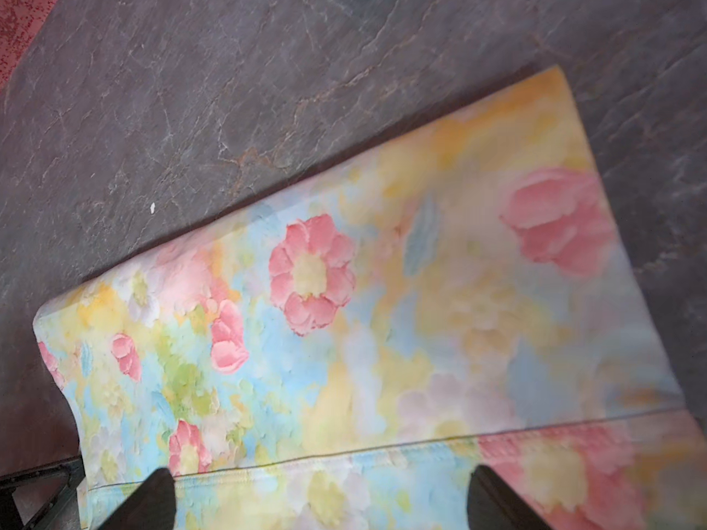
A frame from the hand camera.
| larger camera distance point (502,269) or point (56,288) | point (56,288) |
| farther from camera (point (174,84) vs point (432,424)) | point (174,84) |
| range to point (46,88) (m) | 0.37 |
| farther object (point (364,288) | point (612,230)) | point (364,288) |
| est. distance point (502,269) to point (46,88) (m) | 0.48 |
